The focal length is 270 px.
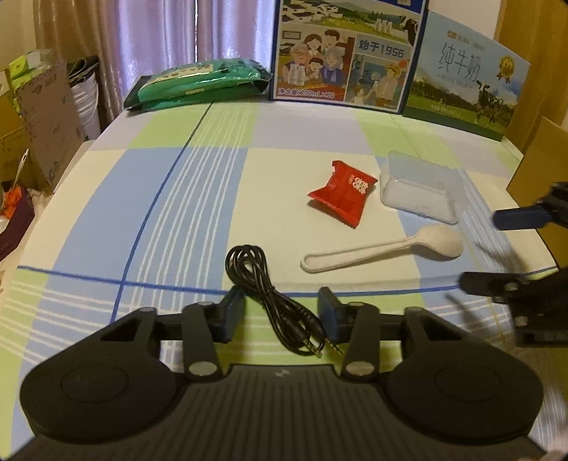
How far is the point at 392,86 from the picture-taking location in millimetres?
359

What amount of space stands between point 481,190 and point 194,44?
4.192ft

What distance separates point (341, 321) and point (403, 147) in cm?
29.7

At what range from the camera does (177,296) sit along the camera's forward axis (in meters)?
0.159

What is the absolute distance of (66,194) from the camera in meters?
0.209

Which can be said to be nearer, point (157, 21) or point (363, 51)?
point (363, 51)

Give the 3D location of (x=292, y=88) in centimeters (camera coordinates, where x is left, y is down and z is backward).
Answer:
(-1.3, -21.3, -36.3)

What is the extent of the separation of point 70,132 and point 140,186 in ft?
3.215

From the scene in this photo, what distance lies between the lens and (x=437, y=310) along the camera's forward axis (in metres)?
0.166

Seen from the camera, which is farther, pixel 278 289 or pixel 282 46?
pixel 282 46

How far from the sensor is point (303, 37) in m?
0.302

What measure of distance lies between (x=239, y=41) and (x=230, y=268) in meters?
1.258

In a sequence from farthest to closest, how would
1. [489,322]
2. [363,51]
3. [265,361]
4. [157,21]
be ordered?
[157,21] > [363,51] > [489,322] > [265,361]

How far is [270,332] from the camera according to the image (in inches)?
5.94

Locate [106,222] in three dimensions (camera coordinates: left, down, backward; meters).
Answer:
(0.150, -0.006, -0.192)

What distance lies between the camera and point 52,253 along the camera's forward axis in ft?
0.538

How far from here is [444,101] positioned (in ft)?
1.206

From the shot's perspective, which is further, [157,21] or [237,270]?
[157,21]

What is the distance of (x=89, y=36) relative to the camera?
31.59 inches

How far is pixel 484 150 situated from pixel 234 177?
0.432 metres

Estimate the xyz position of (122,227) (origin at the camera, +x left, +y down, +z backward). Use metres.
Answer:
(0.131, -0.002, -0.191)

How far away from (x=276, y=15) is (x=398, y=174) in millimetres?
265

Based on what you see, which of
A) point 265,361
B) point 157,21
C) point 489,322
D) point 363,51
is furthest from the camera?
point 157,21
